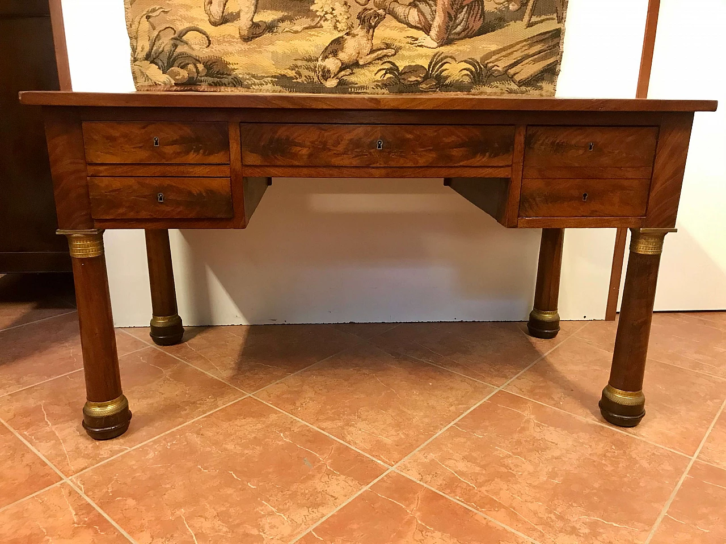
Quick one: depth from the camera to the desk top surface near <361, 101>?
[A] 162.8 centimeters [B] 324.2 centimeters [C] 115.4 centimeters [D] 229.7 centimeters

A

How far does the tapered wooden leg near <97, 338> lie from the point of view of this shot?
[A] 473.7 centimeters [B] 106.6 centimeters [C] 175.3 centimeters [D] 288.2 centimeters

C

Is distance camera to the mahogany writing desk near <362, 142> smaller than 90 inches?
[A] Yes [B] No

A

